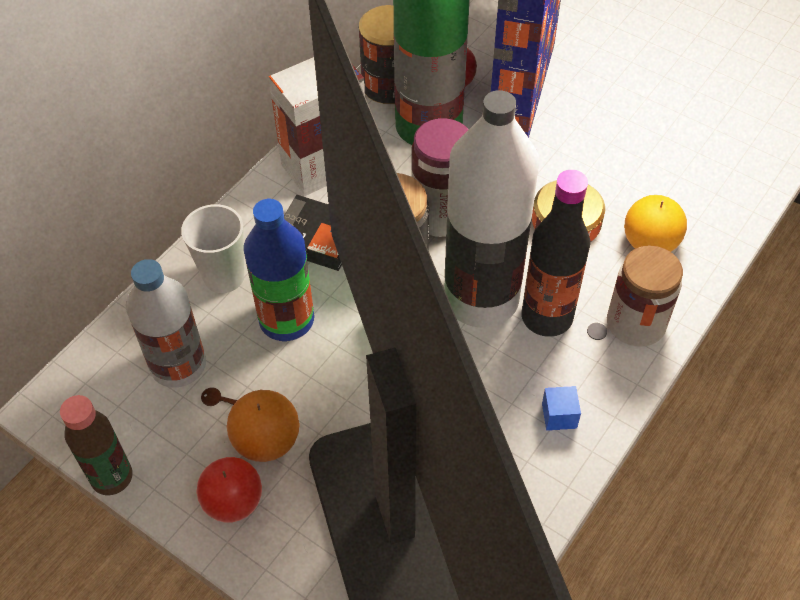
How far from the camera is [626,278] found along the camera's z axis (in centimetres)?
112.3

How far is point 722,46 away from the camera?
4.837 feet

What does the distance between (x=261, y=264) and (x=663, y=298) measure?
0.421 m

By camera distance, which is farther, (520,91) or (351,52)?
(351,52)

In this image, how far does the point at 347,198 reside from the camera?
3.054 feet

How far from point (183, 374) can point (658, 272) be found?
0.518 metres

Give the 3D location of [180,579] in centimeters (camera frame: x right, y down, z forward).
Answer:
(-36.1, 46.0, 175.8)

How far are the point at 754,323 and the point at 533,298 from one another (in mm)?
1022

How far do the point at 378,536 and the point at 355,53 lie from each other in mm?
1315

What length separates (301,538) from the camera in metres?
1.071

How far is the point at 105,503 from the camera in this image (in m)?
1.096

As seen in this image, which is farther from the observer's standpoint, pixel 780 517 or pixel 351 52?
pixel 351 52

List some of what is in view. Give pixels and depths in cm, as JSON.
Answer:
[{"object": "bottle", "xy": [489, 215], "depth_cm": 104.9}, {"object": "key", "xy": [214, 397], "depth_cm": 116.1}]

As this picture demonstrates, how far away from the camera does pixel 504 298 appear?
1174mm

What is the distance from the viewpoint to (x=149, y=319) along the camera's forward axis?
3.507 ft

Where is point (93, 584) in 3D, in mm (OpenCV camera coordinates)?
(-503, 467, 1754)

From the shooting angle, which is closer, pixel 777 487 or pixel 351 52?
pixel 777 487

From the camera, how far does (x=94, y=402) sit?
116.2 centimetres
